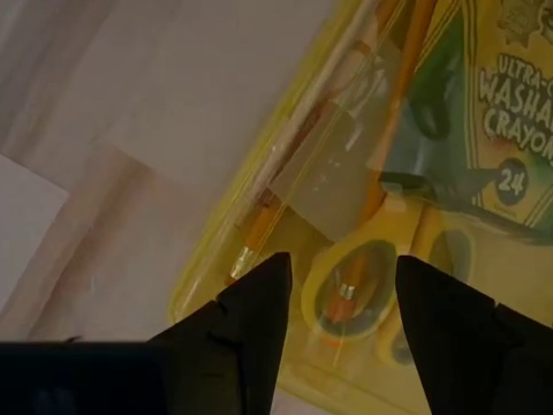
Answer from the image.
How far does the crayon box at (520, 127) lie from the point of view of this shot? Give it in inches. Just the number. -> 5.0
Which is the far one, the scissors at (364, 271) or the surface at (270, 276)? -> scissors at (364, 271)
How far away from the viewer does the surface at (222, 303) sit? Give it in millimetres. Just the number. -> 75
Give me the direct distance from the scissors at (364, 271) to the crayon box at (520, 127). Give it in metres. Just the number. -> 0.084
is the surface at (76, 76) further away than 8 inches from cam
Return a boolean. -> False
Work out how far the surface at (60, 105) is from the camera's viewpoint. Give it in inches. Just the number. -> 6.0
